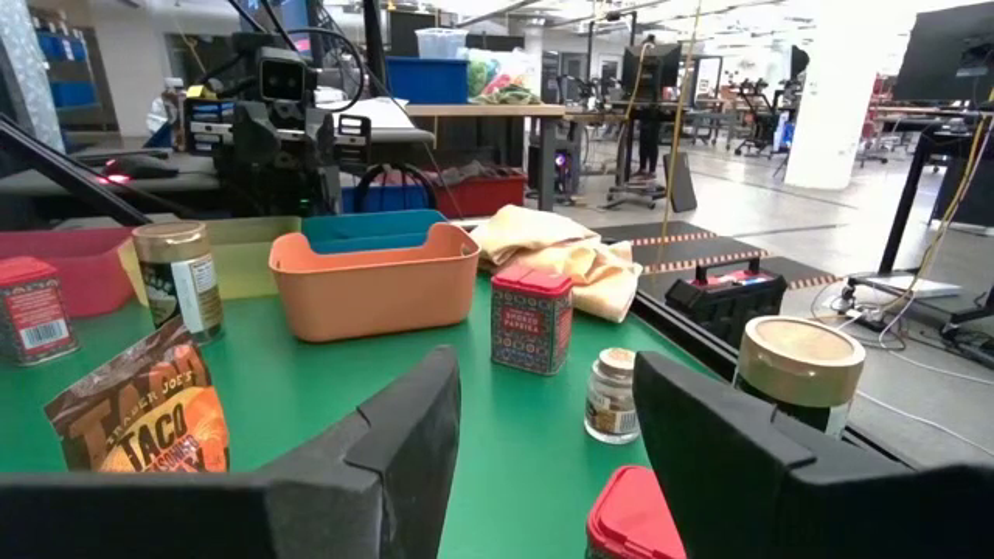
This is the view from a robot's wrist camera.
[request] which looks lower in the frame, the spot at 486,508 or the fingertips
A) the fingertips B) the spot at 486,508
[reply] B) the spot at 486,508
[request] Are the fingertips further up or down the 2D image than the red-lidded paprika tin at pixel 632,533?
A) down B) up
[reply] B) up
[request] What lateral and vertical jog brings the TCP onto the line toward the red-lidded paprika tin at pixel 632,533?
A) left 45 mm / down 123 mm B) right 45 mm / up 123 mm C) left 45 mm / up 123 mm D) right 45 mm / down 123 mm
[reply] D) right 45 mm / down 123 mm
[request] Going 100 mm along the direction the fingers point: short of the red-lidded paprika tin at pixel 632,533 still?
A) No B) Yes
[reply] A) No
